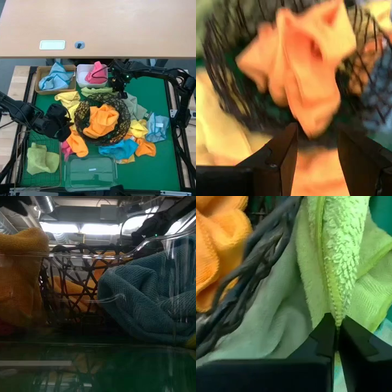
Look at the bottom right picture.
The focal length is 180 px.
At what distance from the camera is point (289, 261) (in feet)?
0.44

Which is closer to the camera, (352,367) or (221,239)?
(352,367)

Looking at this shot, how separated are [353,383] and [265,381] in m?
0.05

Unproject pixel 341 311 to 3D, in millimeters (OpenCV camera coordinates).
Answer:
(25, 9, 91)

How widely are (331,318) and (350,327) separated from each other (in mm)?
14

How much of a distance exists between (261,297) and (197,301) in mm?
54

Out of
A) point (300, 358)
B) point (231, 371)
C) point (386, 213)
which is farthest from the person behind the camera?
point (386, 213)

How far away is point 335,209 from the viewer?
0.10 meters

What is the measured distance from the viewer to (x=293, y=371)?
0.03 meters

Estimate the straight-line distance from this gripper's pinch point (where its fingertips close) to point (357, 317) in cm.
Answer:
3.0

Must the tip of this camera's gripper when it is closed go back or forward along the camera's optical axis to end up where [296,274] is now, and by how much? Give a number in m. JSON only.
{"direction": "forward", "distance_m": 0.032}

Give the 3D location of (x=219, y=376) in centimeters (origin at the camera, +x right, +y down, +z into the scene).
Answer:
(-1.5, 1.6, 3.7)

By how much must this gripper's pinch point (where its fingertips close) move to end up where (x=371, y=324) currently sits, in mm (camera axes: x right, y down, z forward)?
(36, 5, 23)

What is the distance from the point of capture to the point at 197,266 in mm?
133

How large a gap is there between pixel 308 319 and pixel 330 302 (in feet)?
0.17

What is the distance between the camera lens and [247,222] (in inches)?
5.47

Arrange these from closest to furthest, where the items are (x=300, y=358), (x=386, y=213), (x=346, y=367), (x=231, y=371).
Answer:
(x=231, y=371) < (x=300, y=358) < (x=346, y=367) < (x=386, y=213)

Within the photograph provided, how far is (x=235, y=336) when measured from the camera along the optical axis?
126 millimetres

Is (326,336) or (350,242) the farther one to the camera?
(350,242)

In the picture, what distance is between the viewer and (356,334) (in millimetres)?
72

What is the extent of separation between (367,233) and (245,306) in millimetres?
120

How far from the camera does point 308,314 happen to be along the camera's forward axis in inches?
5.63

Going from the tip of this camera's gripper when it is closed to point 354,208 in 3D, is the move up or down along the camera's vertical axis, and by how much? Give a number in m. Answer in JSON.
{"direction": "up", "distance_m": 0.067}

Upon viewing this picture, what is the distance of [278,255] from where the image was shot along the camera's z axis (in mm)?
129

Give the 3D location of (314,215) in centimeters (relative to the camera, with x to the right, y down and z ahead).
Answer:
(1.2, -4.4, 9.7)

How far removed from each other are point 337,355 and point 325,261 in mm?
51

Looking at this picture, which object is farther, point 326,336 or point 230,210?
point 230,210
